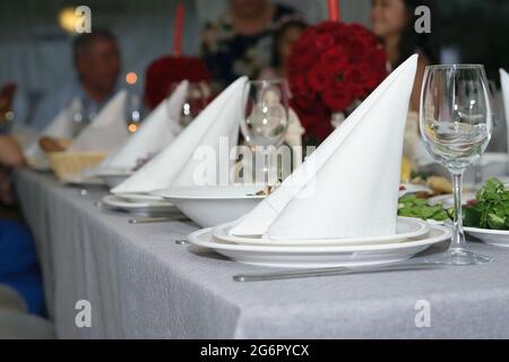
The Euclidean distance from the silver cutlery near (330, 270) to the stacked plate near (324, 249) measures 2.3 cm.
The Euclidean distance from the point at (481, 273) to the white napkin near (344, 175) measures 17.8 cm.
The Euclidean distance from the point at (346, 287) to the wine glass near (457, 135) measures 23.3 cm.
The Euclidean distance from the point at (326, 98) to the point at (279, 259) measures 74.3 cm.
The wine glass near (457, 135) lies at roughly 151.0 cm from the camera.
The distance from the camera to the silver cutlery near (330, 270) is 144.8 cm.
